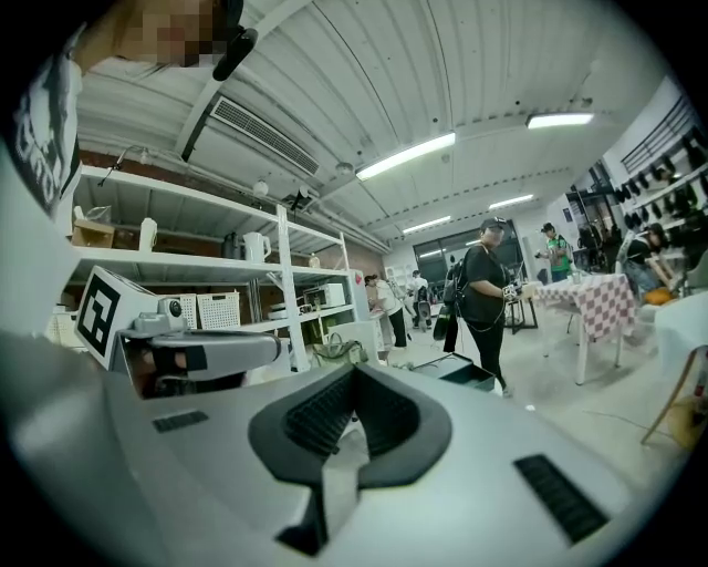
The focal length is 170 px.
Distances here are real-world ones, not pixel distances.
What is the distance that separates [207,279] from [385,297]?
258.7 centimetres

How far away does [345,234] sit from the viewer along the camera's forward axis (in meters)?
3.386

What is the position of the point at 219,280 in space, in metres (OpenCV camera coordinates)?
(-1.141, 0.004, 1.187)

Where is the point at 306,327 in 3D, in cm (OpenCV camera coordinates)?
(-59.6, 59.0, 200.5)

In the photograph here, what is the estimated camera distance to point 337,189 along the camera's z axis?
2220 millimetres

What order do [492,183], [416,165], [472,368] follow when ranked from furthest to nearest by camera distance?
1. [492,183]
2. [416,165]
3. [472,368]

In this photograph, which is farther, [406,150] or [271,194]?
[271,194]

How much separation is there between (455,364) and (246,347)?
2.507 ft

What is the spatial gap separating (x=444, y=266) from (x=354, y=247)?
2.772 metres

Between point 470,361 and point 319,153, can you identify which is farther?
point 319,153

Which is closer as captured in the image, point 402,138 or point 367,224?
point 402,138

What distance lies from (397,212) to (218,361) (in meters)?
4.127

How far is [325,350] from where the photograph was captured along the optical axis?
1338 millimetres

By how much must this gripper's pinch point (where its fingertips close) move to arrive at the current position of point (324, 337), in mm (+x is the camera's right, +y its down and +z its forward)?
(-262, 461, 1340)

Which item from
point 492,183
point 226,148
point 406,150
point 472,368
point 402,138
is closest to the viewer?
point 472,368

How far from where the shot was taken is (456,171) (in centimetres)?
233.0

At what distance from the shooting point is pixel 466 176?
2479 millimetres

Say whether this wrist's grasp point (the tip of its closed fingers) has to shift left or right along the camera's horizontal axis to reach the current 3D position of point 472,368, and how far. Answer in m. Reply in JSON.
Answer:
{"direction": "right", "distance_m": 0.489}

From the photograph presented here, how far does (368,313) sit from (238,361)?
2.456 meters

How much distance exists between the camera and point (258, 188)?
3.912 feet

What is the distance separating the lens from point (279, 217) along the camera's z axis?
129.6cm

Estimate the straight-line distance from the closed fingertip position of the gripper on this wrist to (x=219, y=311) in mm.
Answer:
1033

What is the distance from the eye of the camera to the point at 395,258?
5.194 m

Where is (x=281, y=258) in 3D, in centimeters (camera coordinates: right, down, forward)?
(-57.5, -17.0, 124.6)

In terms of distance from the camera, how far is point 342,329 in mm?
1431

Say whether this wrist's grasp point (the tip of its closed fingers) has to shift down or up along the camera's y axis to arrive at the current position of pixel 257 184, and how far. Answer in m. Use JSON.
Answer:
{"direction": "up", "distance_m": 0.868}

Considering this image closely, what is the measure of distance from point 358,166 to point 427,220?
7.951 feet
